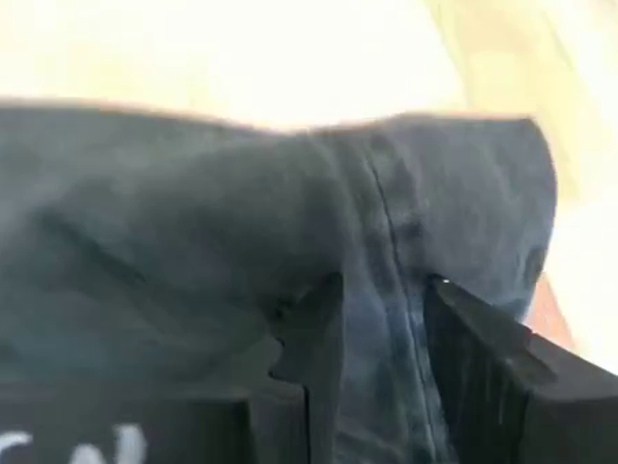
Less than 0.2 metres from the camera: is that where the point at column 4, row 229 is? yep
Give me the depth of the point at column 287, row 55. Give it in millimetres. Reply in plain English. In camera coordinates, the point at column 287, row 55 has a depth of 163 millimetres.
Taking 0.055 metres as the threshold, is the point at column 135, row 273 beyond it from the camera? yep
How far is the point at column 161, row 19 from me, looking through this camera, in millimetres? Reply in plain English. The point at column 161, row 19 lies at roughly 165 millimetres from the camera.
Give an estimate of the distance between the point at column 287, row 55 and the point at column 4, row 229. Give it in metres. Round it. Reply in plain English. distance from the point at column 287, row 55 to the point at column 4, row 229 is roughly 0.11 metres
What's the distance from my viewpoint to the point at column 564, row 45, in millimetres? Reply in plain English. The distance from the camera to the point at column 564, row 45 is 170 millimetres.
